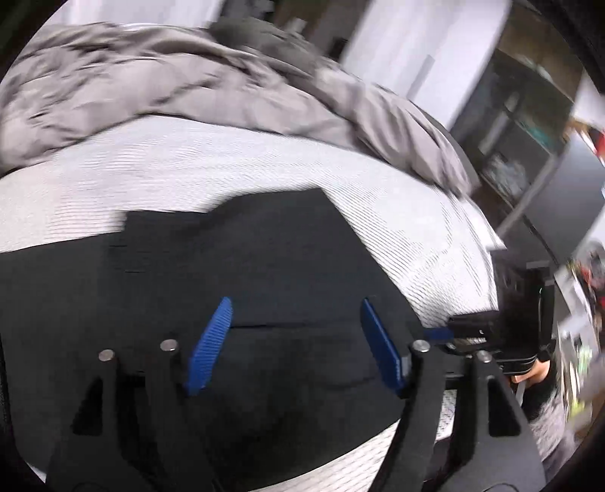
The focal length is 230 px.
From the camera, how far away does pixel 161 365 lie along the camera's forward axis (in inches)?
2.25

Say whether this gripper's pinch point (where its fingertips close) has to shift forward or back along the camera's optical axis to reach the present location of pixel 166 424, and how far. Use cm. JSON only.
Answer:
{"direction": "back", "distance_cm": 9.3}

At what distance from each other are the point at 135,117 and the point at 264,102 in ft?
0.924

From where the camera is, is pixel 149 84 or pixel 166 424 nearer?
pixel 166 424

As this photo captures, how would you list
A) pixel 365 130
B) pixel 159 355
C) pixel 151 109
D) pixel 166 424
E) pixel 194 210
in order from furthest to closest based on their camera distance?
pixel 365 130 > pixel 151 109 > pixel 194 210 > pixel 159 355 > pixel 166 424

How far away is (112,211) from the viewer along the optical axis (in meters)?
0.204

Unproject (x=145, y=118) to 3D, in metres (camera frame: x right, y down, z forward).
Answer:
(-0.316, -0.261, 0.365)

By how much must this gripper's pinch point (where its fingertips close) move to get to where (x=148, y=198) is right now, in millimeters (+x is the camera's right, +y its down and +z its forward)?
(-176, -89, 106)

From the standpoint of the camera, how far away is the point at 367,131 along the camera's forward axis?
19.88 inches

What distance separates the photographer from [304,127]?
0.469 m

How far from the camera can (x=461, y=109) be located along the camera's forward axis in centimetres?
169.0

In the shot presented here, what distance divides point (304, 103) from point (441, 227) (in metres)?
0.403

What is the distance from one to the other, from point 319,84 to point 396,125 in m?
0.214

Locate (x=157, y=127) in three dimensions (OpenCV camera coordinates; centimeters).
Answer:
(-26.9, -22.4, 35.6)

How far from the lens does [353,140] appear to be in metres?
0.525

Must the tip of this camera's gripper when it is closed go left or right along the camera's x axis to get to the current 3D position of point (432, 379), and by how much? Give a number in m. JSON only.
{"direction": "right", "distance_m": 0.041}

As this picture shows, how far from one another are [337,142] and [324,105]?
10.7cm

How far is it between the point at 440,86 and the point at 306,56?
2189mm

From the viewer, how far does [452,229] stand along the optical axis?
436mm

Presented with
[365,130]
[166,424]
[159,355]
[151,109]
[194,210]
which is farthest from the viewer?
[365,130]

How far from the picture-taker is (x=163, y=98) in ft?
1.195

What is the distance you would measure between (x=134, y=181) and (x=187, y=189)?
7.8 cm

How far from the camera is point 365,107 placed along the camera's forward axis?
48.4cm

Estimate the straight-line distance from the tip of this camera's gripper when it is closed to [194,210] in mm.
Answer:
178

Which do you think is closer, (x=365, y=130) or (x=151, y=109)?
(x=151, y=109)

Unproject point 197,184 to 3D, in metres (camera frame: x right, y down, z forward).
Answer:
(-0.129, -0.078, 0.282)

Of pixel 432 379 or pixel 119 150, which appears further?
pixel 119 150
